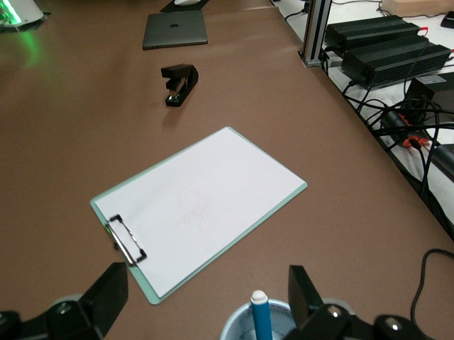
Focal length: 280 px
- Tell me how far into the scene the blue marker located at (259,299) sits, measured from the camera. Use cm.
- Roughly 24 cm.
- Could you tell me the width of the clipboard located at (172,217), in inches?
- Roughly 12 in.
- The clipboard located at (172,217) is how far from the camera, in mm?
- Roughly 438 mm.
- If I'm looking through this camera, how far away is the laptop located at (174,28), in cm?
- Roughly 97 cm.
